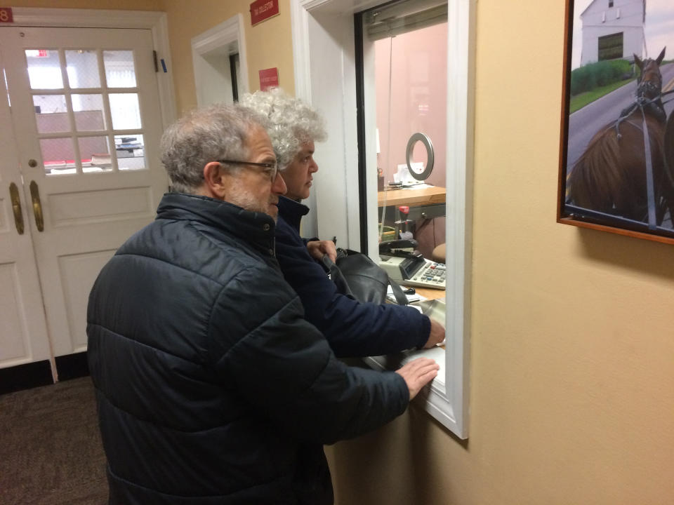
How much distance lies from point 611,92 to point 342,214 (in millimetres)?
1185

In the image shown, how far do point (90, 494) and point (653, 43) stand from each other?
2470 mm

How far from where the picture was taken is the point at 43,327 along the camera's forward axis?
3031 millimetres

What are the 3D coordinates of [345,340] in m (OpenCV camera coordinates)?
(0.02, 0.21, 1.23)

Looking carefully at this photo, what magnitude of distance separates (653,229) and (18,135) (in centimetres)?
309

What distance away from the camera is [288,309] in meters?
0.88

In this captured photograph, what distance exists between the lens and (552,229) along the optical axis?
33.4 inches

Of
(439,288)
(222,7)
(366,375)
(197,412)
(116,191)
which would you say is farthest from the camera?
(116,191)

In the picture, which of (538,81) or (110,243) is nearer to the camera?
(538,81)

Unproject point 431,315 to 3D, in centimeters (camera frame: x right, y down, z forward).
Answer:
(28, 19, 156)

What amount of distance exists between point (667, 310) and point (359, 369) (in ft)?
1.94

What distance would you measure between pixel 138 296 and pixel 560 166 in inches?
28.9

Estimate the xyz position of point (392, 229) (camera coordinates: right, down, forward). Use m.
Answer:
(0.21, -0.09, 2.00)

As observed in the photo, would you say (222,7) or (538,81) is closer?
(538,81)

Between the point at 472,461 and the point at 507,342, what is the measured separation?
35 cm

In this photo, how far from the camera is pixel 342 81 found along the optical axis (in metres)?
1.71

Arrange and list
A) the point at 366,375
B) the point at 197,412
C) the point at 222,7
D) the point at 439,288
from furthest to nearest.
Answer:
the point at 222,7 → the point at 439,288 → the point at 366,375 → the point at 197,412

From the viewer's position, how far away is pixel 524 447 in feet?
3.29

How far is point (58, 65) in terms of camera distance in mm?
2857

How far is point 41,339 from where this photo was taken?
3.04m

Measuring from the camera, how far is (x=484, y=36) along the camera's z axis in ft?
3.03

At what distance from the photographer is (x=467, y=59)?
938 mm

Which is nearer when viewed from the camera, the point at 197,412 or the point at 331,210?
the point at 197,412
